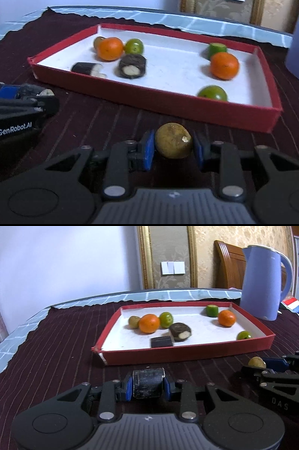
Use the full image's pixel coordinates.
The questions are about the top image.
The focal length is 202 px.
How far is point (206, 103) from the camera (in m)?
0.187
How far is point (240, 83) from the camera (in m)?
0.282
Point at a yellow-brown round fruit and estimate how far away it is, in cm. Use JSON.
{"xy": [173, 140], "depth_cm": 12.8}
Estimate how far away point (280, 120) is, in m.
0.215
